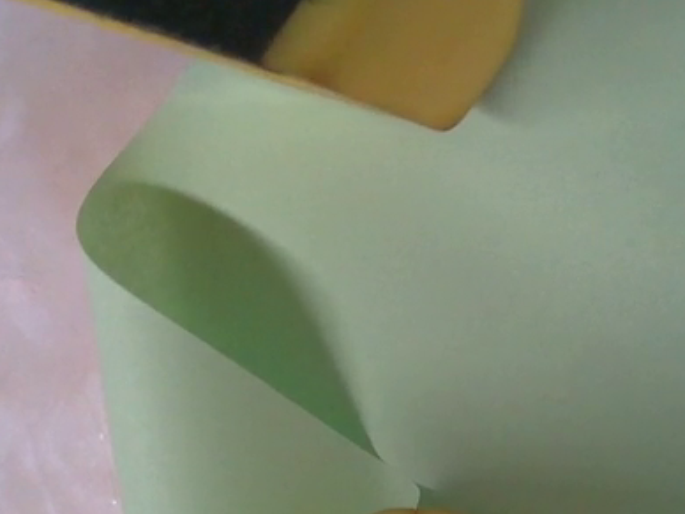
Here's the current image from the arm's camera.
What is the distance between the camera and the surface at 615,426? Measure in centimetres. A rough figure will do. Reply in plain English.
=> Seen from the camera, the surface at 615,426 lies at a depth of 9 cm.
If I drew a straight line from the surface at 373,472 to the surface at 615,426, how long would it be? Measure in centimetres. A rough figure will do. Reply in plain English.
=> A straight line from the surface at 373,472 to the surface at 615,426 would be 3 cm long.
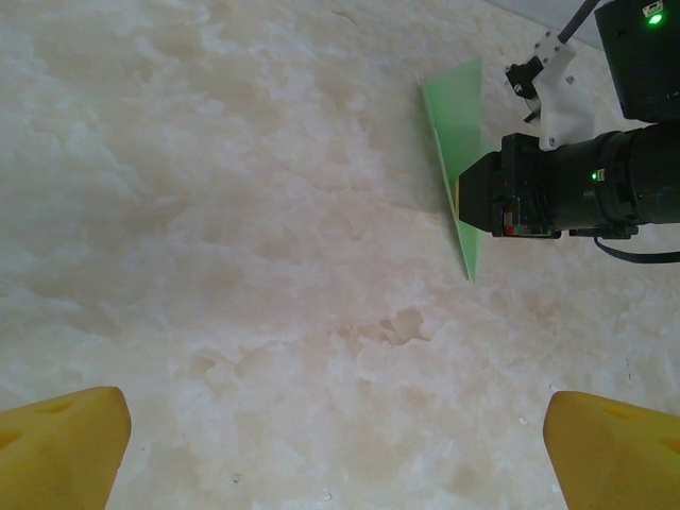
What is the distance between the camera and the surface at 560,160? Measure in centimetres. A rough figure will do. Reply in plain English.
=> Seen from the camera, the surface at 560,160 lies at a depth of 26 cm.
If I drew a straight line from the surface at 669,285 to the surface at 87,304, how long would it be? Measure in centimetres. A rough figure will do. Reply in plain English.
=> A straight line from the surface at 669,285 to the surface at 87,304 would be 62 cm long.
